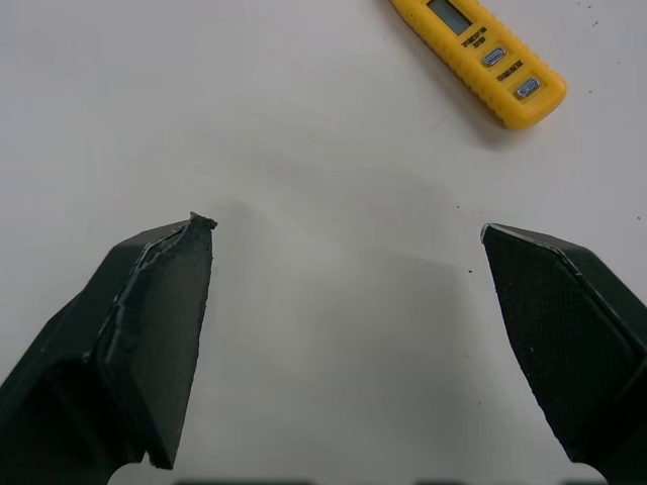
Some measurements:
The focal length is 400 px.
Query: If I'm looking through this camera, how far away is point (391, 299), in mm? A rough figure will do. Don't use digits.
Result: one hundred five millimetres
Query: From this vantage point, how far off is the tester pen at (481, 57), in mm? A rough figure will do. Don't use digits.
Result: one hundred twenty-seven millimetres
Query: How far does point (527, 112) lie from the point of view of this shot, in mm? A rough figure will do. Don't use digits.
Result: one hundred seventeen millimetres
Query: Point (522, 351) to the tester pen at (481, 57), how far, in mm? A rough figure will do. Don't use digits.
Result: ninety-five millimetres
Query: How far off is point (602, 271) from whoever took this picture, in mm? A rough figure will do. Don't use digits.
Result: sixty-six millimetres
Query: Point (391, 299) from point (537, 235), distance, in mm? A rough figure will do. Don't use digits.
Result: thirty-nine millimetres
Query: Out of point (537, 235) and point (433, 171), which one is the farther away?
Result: point (433, 171)
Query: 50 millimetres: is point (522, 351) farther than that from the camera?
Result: yes
